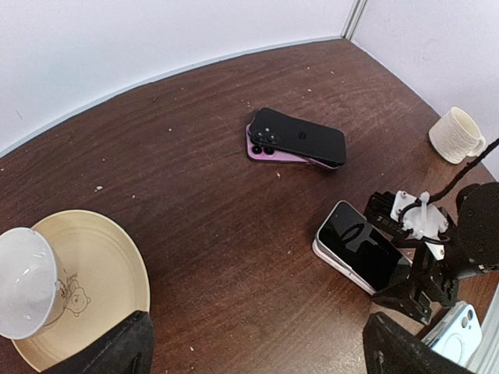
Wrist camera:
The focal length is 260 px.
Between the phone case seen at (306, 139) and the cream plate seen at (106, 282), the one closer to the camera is the cream plate.
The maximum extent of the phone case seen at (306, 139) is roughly 14.9 centimeters.
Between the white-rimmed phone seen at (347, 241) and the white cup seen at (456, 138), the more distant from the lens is the white cup.
